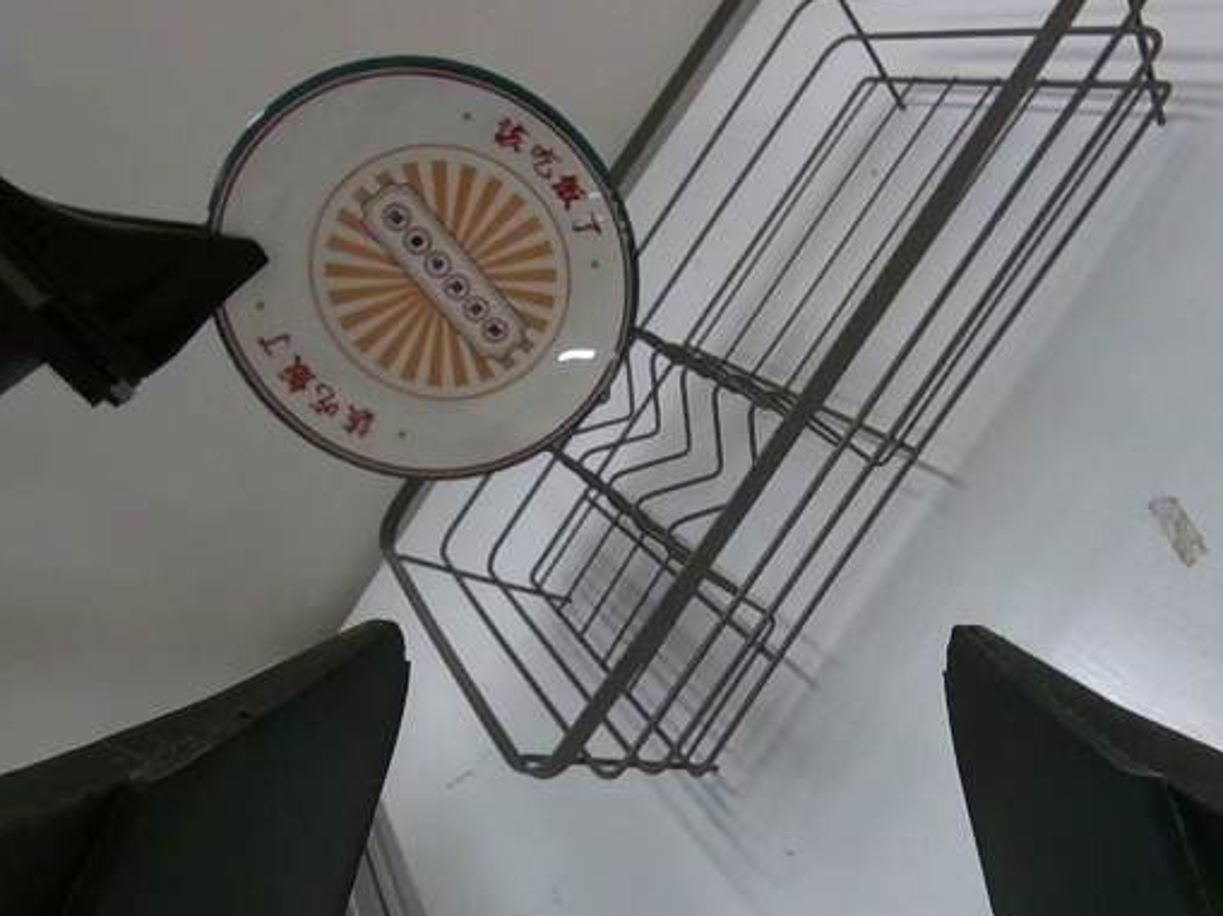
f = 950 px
would the orange-patterned plate at (433, 323) be more than 4 inches across

yes

The orange-patterned plate at (433, 323) is how far from the camera in inches? Number only.

18

